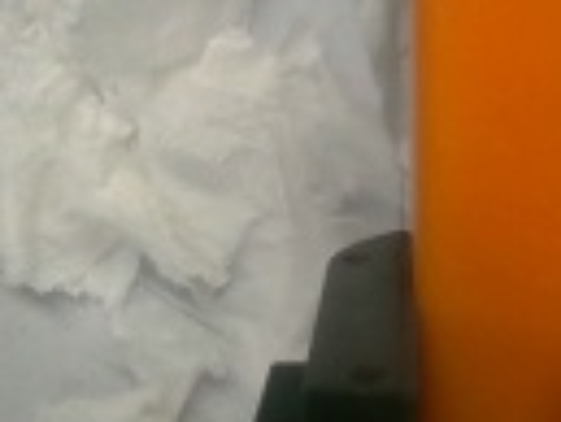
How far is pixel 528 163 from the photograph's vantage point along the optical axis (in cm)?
8.3

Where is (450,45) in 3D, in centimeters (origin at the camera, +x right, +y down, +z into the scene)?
(1.5, -1.5, 8.3)

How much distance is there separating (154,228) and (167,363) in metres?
0.032

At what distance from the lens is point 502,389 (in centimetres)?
8.6

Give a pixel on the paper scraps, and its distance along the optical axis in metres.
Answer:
(123,154), 0.240 metres

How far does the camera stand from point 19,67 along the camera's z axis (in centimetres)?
25.7

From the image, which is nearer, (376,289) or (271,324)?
(376,289)

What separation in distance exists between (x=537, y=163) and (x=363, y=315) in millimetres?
22

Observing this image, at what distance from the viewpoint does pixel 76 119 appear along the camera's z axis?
0.247 meters

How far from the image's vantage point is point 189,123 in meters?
0.237

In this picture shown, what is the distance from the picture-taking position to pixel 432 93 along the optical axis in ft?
0.280

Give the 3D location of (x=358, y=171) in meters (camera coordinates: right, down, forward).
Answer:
(0.019, -0.009, 0.220)

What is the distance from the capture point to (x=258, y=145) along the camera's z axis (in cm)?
23.0

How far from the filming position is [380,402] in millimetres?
75

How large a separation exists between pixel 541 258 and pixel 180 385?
146 mm

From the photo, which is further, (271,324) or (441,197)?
(271,324)
